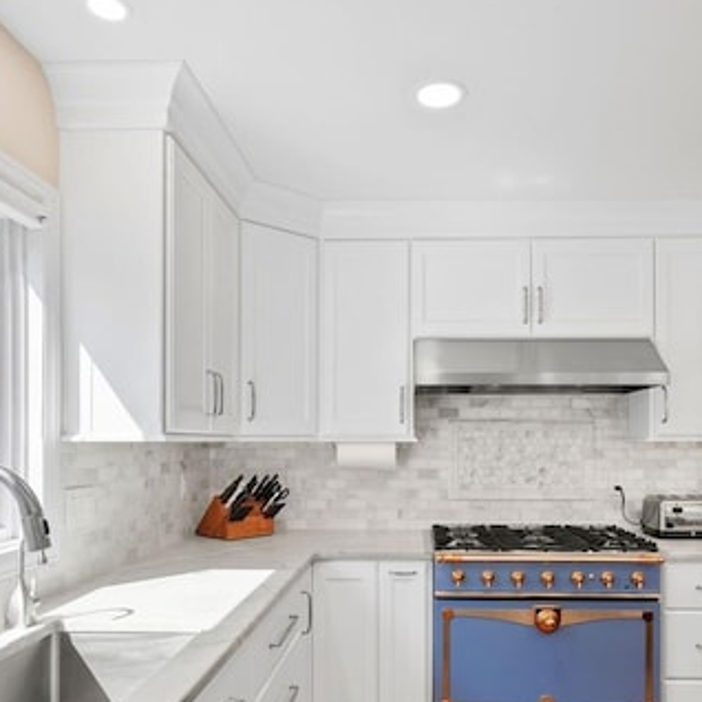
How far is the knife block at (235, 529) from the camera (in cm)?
302.9
